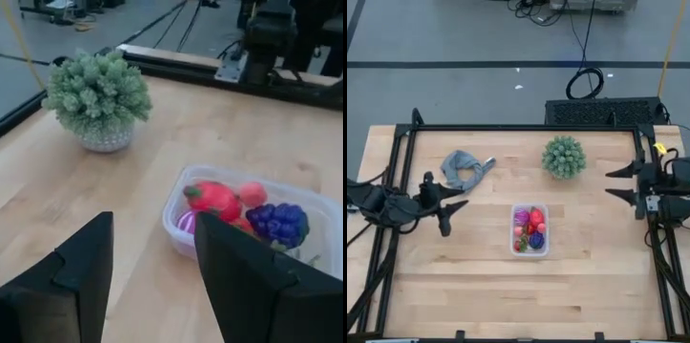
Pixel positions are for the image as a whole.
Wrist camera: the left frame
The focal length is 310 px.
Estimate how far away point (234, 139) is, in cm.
51.4
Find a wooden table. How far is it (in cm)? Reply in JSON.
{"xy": [269, 129], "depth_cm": 54.2}
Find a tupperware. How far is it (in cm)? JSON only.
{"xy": [335, 218], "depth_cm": 31.1}
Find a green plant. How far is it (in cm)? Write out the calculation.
Position in the image: (98, 95)
Edge pixels: (63, 64), (133, 125)
Span in pixels = sqrt((133 - 63)^2 + (125 - 64)^2) = 93 px
Actual span: about 12.7 cm
Depth = focal length * actual span / span in pixels = 310 * 12.7 / 93 = 42.3 cm
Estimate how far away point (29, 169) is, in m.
0.45
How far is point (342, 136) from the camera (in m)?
0.53
